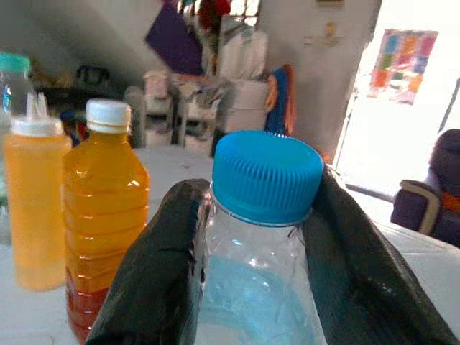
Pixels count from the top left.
Using column numbers that increase to the right, is the column of the bottle near 106,179 the bigger number compared with the blue cap near 267,174?
No.
Suppose a light puff of air blows the blue cap near 267,174 slightly toward the camera's left. Do the blue cap near 267,174 and the bottle near 106,179 end up closer together or further apart?
Closer together.
Would it be accurate to say the blue cap near 267,174 is farther from the camera than the bottle near 106,179?
No.
If you ran a tape measure from the lens to each object, which of the bottle near 106,179 or the blue cap near 267,174 would give the larger reading?
The bottle.
